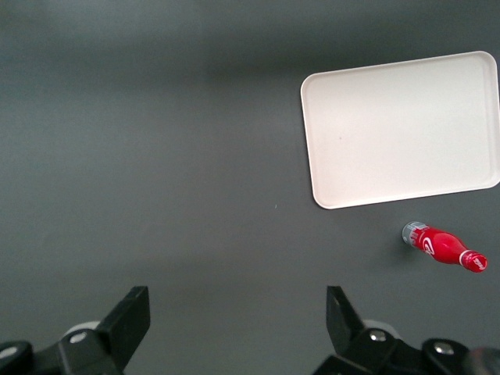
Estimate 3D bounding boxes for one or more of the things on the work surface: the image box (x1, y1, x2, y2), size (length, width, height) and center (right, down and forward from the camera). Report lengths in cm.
1. red bottle: [402, 222, 488, 273]; [4.1, 4.1, 18.5]; [31.7, 9.4, 51.2] cm

